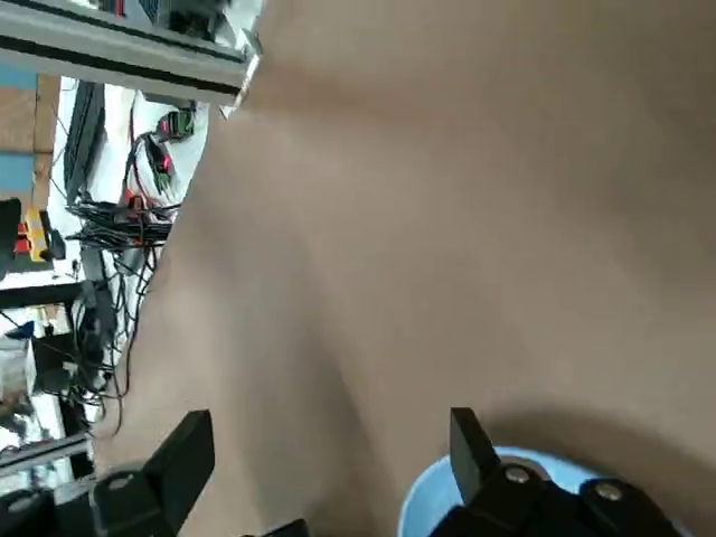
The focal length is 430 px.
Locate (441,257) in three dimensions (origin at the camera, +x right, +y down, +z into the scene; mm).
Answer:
(49, -7, 258)

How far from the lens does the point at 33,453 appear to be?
1.15 metres

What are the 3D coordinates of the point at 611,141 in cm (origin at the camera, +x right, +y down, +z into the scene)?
(11.0, -5.6, 18.7)

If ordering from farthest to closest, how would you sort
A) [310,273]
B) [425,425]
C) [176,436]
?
1. [310,273]
2. [425,425]
3. [176,436]

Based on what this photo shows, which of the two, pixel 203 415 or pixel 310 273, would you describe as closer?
pixel 203 415

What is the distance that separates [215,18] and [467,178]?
1.119ft

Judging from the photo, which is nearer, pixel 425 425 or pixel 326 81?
pixel 425 425

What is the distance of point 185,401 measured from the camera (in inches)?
22.95

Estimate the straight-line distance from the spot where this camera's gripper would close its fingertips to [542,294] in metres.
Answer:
0.12

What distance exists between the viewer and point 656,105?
6.87 inches

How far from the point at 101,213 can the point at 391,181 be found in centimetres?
52.3

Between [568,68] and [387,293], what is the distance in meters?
0.16

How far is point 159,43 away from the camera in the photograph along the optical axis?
335 millimetres

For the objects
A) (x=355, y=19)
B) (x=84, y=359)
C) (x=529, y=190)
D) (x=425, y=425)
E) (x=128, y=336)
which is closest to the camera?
(x=529, y=190)

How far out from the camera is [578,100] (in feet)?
0.64

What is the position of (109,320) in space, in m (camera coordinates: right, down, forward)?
(-0.485, 0.097, 0.833)

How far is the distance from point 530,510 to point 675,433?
0.426 ft

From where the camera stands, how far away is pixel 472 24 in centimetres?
23.2

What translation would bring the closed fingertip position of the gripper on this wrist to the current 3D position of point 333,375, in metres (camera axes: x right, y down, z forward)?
(-0.012, 0.028, 0.184)

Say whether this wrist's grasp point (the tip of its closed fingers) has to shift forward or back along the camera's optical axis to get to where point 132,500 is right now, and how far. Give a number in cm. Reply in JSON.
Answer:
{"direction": "back", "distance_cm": 6.1}

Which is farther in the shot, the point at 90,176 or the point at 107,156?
the point at 90,176

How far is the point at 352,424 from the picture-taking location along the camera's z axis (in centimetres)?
32.8

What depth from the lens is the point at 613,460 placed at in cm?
19.5

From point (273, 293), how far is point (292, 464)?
15.8 centimetres

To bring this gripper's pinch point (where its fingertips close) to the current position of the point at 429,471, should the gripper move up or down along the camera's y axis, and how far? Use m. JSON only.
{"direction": "down", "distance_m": 0.067}

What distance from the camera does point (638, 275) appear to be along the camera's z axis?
0.18m

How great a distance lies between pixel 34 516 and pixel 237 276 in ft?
1.19
